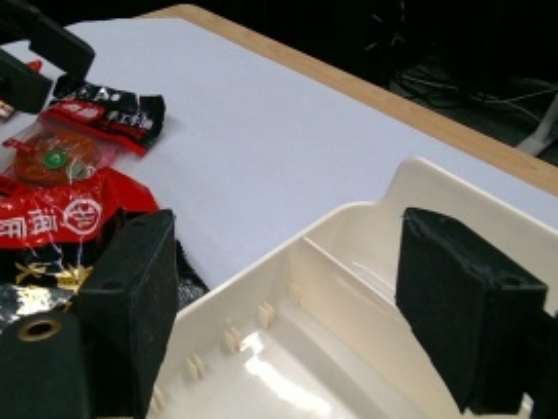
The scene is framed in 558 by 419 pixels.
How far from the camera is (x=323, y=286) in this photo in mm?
248

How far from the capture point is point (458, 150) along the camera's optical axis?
0.416 meters

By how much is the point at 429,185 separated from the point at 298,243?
77mm

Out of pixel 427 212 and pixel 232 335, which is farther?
pixel 232 335

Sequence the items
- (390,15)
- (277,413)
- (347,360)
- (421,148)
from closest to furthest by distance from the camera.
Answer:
1. (277,413)
2. (347,360)
3. (421,148)
4. (390,15)

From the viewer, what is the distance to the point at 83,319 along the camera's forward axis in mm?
66

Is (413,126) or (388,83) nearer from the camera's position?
(413,126)

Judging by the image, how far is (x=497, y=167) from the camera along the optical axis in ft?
1.381

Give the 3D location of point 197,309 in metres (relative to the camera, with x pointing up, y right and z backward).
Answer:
(-0.047, -0.039, -0.209)

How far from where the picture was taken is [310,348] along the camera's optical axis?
25.5 cm

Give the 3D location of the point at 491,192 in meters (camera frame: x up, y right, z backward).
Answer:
(0.014, 0.173, -0.377)

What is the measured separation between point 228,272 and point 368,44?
5.200 ft

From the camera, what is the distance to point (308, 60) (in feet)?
1.815

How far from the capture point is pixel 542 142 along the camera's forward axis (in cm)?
158.9

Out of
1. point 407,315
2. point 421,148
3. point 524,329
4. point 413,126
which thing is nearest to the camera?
point 524,329

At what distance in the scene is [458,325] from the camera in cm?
7.8

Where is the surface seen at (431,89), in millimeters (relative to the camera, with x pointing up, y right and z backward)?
(495, 625, -1877)

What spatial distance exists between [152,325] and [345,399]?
0.186 meters

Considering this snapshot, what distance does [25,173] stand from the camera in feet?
1.055

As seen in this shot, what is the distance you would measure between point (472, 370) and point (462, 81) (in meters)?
1.868

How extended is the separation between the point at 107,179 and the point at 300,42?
4.928 ft

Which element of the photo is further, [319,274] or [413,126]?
[413,126]

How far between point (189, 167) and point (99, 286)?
0.306m
